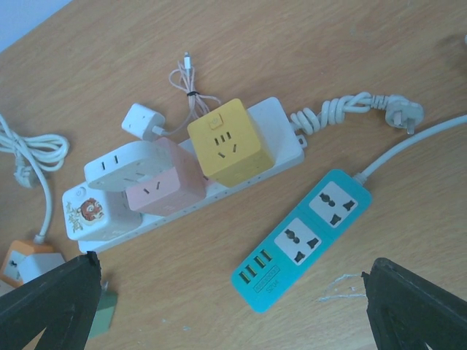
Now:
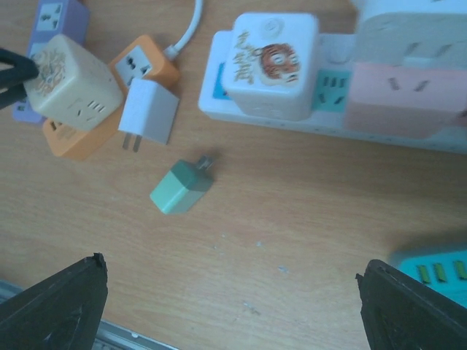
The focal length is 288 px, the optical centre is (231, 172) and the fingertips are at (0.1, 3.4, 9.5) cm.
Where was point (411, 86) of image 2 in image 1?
[154, 187]
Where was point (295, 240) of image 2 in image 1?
[183, 302]
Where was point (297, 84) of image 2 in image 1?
[105, 216]
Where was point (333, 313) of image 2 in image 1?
[228, 338]
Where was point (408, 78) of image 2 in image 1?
[149, 185]
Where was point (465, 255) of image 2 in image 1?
[257, 251]
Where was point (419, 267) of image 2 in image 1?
[241, 274]
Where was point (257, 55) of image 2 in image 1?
[79, 211]
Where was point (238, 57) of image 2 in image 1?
[71, 218]
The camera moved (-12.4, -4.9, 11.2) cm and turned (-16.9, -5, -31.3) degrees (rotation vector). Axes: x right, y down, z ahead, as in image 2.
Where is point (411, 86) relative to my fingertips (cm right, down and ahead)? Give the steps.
Match in image 1: (154, 187)
Lens distortion: small
Without the rotation = (154, 187) rotated by (16.9, 5, 31.3) degrees = (203, 68)
Parallax in x = 203 - 411 = -208 px
Pixels from centre = 203 - 231 = -28 px
Depth = (focal length × move right - pixels from centre × move ahead) / parallax = (288 × (-12.4) - (-28) × 11.2) / (-208) = (-3571.2 - (-313.6)) / (-208) = -3257.6 / (-208) = 15.7 cm
Right of the camera ≈ 10.0 cm
Down from the camera ≈ -4.8 cm
Offset = (right, down, depth) - fingertips = (10.0, -4.8, 15.7) - (0.1, 3.4, 9.5) = (9.9, -8.2, 6.2) cm
Would closing now pinch that exact spot? no
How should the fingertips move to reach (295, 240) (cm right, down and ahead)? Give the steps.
Match in image 1: (183, 302)
Lens distortion: small
Without the rotation = (183, 302) rotated by (16.9, 5, 31.3) degrees = (176, 179)
Parallax in x = 176 - 295 = -119 px
Pixels from centre = 176 - 231 = -55 px
Depth = (focal length × move right - pixels from centre × move ahead) / parallax = (288 × (-12.4) - (-55) × 11.2) / (-119) = (-3571.2 - (-616)) / (-119) = -2955.2 / (-119) = 24.8 cm
Right of the camera = (x - centre x) × depth / focal length = (295 - 231) × 24.8 / 288 = 5.5 cm
Down from the camera = (y - centre y) × depth / focal length = (240 - 172) × 24.8 / 288 = 5.9 cm
Offset = (right, down, depth) - fingertips = (5.5, 5.9, 24.8) - (0.1, 3.4, 9.5) = (5.4, 2.5, 15.3) cm
Would closing now pinch that exact spot? no
